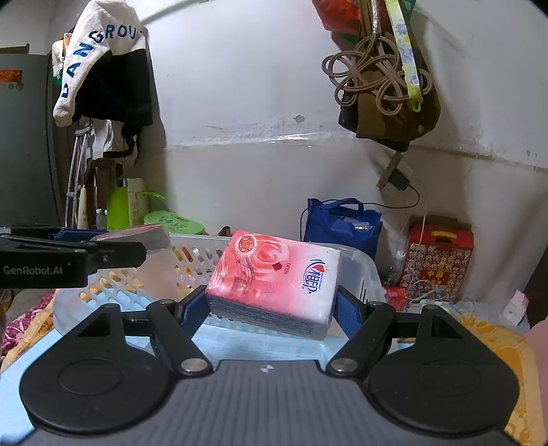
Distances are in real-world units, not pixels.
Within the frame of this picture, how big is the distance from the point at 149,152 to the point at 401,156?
1.081m

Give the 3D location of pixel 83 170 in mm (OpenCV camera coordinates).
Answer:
(-1176, -369, 1252)

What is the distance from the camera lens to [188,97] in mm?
937

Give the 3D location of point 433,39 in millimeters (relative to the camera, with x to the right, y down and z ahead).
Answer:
(552, -646, 552)

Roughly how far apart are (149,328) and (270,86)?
0.930 m

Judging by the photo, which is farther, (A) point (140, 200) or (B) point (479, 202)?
(A) point (140, 200)

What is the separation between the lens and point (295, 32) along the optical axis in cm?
71.5

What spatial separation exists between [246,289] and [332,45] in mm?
902

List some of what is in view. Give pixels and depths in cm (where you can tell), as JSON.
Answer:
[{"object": "pink tissue pack", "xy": [276, 280], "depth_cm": 12.9}, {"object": "white basket", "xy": [363, 271], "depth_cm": 23.2}, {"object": "blue bench", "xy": [21, 364]}]

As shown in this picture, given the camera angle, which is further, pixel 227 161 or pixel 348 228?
pixel 227 161

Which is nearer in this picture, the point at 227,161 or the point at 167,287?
the point at 167,287

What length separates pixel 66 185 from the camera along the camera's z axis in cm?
171.4

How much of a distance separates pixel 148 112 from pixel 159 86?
0.483 ft

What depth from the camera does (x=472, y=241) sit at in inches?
27.32

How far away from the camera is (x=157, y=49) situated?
2.957ft

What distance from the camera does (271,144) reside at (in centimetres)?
89.4

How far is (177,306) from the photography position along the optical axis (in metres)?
0.102

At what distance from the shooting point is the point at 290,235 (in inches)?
38.76
